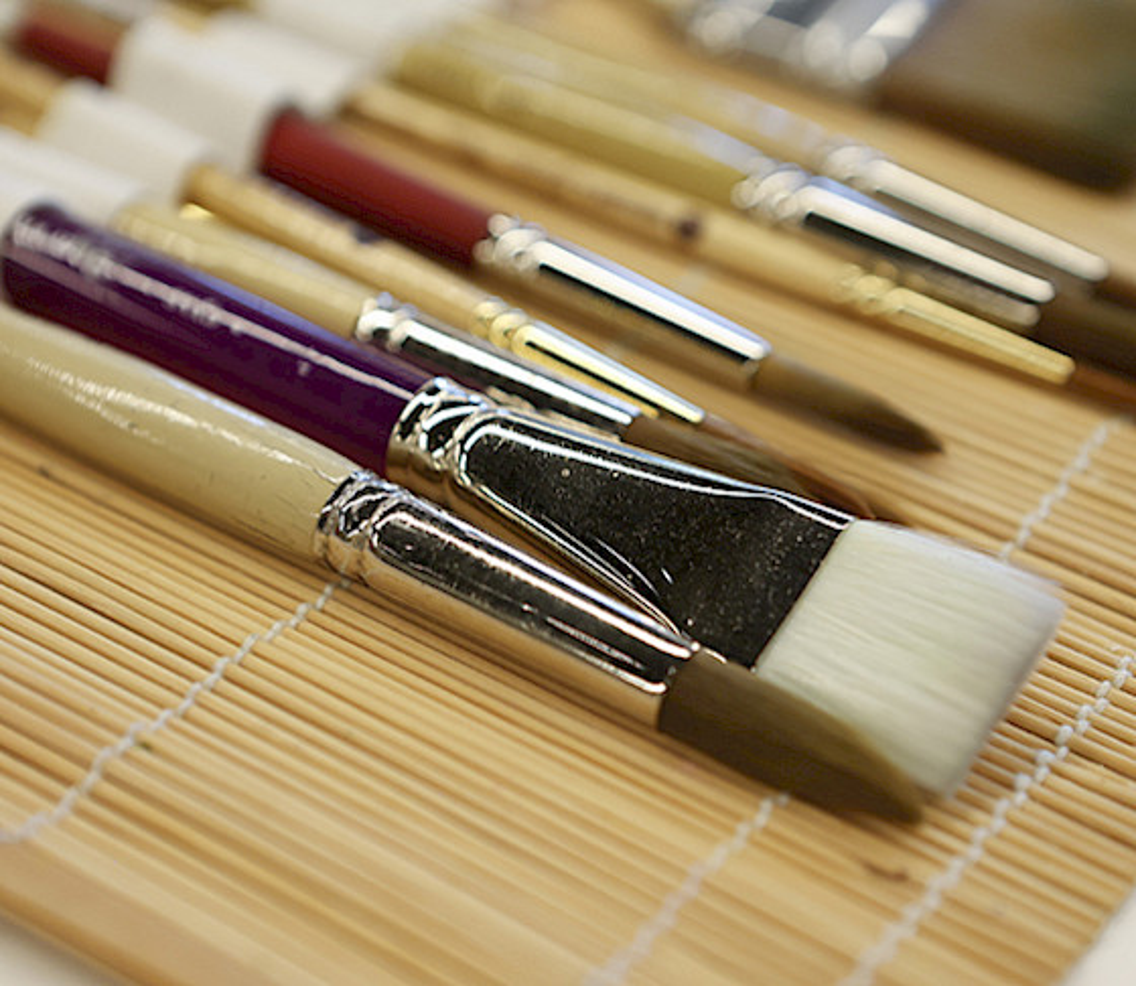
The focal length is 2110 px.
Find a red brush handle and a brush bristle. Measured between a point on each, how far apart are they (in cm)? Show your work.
Red brush handle: at (291, 153), depth ≈ 28.1 cm
Brush bristle: at (913, 644), depth ≈ 20.8 cm
Difference across the image ≈ 9.3 cm
Depth difference = 28.1 - 20.8 = 7.3 cm
Total distance = √(difference across the image² + depth difference²) = √(9.3² + 7.3²) = 11.8 cm
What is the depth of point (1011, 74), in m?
0.300
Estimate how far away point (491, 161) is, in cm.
29.1
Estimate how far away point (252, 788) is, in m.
0.209
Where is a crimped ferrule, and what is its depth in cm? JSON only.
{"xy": [619, 514], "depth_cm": 22.5}
